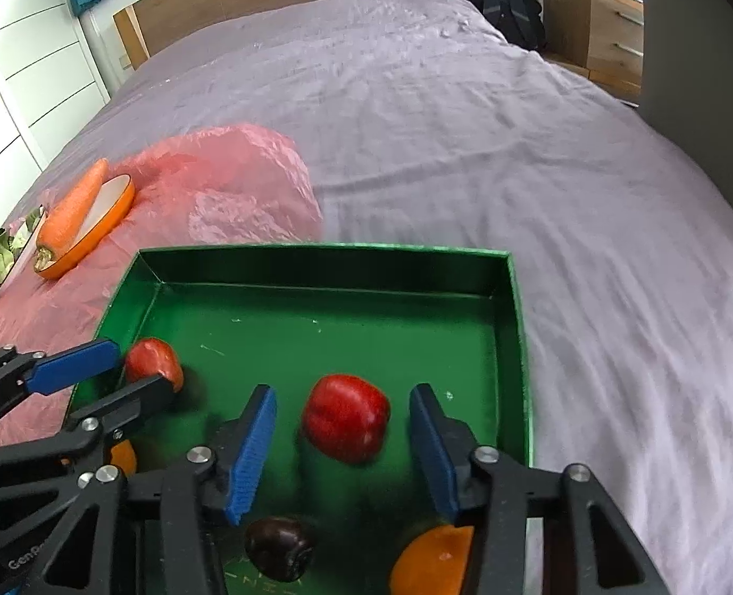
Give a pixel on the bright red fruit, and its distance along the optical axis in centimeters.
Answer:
(344, 416), 10.9 centimeters

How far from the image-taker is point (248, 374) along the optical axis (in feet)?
0.503

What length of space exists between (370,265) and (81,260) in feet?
0.991

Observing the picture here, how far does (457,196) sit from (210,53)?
107.6 cm

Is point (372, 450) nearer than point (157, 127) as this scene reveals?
Yes

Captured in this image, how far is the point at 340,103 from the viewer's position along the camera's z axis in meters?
0.349

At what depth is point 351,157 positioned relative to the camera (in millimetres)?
263

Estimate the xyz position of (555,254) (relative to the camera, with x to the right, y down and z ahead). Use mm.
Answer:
(115, -26, 174)

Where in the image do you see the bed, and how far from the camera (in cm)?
(510,153), 24.2 cm

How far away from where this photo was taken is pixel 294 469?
0.125 meters

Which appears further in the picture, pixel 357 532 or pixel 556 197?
pixel 556 197

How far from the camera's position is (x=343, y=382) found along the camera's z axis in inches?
4.55

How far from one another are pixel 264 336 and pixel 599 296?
18.8 centimetres

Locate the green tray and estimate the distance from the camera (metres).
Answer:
[516,333], 0.125 metres

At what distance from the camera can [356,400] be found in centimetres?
11.1

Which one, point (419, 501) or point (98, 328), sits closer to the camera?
point (419, 501)

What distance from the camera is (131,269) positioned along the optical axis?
165mm

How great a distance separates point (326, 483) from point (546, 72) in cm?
60.4

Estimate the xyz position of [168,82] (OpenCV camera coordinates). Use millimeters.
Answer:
(-577, -660, 695)

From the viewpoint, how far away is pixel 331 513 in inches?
4.44
